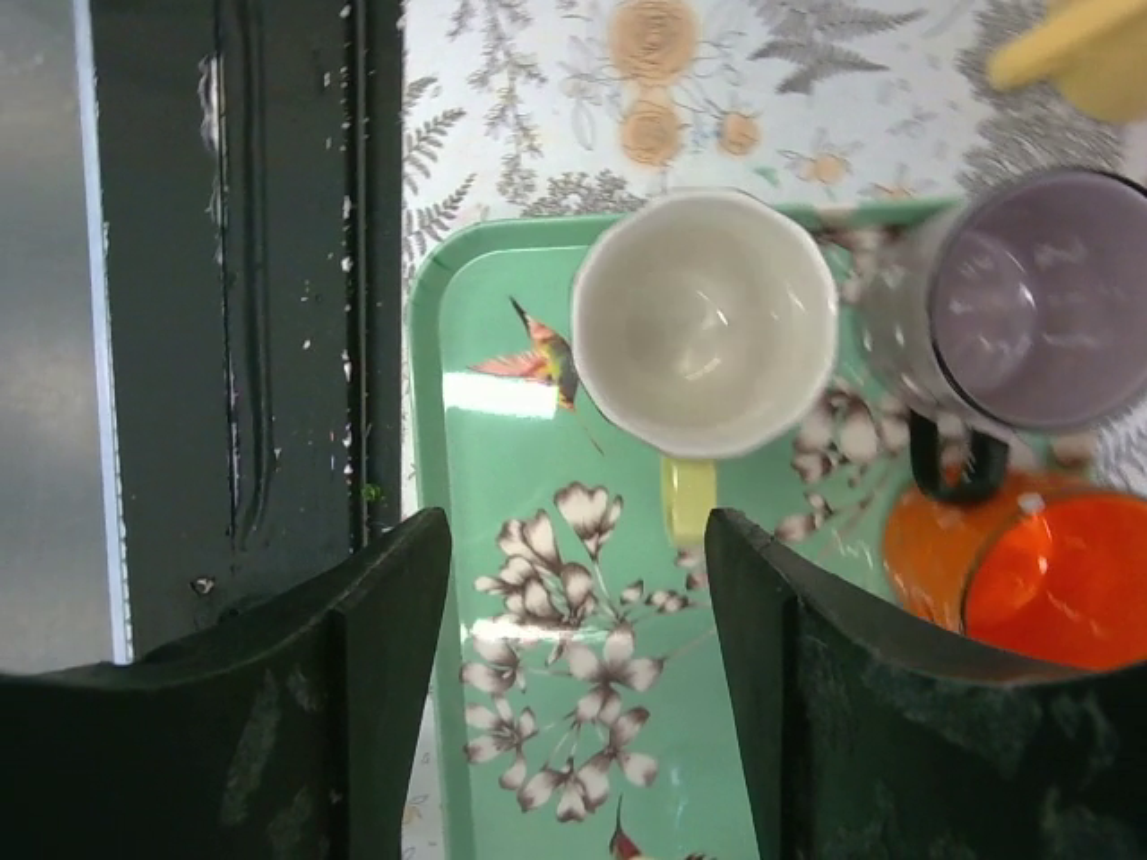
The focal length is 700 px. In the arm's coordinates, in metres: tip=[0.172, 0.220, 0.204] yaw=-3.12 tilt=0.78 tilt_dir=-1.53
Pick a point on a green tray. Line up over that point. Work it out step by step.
Green tray: at (583, 697)
Where the gripper would land: (587, 443)
Offset right in the image ≈ -0.003 m
Offset up in the image ≈ -0.130 m
Image right, in the arm's axes = (cos(yaw), sin(yaw)) = (cos(-3.12), sin(-3.12)) = (-1.000, -0.022)
Image up, in the arm's axes = (-sin(yaw), cos(yaw)) = (0.022, -1.000)
Move = offset right × image right + offset up × image up = -0.003 × (-1.000, -0.022) + (-0.130) × (0.022, -1.000) = (0.000, 0.130) m
Target = tip + move = (0.172, 0.220) + (0.000, 0.130) = (0.172, 0.350) m
Distance to move = √(0.000² + 0.130²) = 0.130 m
Lined up to begin with (within 0.02 m)? 0.130 ≥ 0.02, so no
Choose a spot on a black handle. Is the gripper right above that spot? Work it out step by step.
Black handle: at (986, 470)
Where the gripper would land: (587, 443)
Offset right in the image ≈ 0.147 m
Offset up in the image ≈ -0.004 m
Image right, in the arm's axes = (cos(yaw), sin(yaw)) = (cos(-3.12), sin(-3.12)) = (-1.000, -0.022)
Image up, in the arm's axes = (-sin(yaw), cos(yaw)) = (0.022, -1.000)
Move = offset right × image right + offset up × image up = 0.147 × (-1.000, -0.022) + (-0.004) × (0.022, -1.000) = (-0.147, 0.001) m
Target = tip + move = (0.172, 0.220) + (-0.147, 0.001) = (0.025, 0.221) m
Distance to move = √((-0.147)² + 0.001²) = 0.147 m
Lined up (within 0.02 m)? 0.147 ≥ 0.02, so no
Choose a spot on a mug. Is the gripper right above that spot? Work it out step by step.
Mug: at (1000, 318)
Where the gripper would land: (587, 443)
Offset right in the image ≈ 0.186 m
Offset up in the image ≈ 0.056 m
Image right, in the arm's axes = (cos(yaw), sin(yaw)) = (cos(-3.12), sin(-3.12)) = (-1.000, -0.022)
Image up, in the arm's axes = (-sin(yaw), cos(yaw)) = (0.022, -1.000)
Move = offset right × image right + offset up × image up = 0.186 × (-1.000, -0.022) + 0.056 × (0.022, -1.000) = (-0.185, -0.060) m
Target = tip + move = (0.172, 0.220) + (-0.185, -0.060) = (-0.013, 0.160) m
Distance to move = √((-0.185)² + (-0.060)²) = 0.194 m
Lined up (within 0.02 m)? 0.194 ≥ 0.02, so no
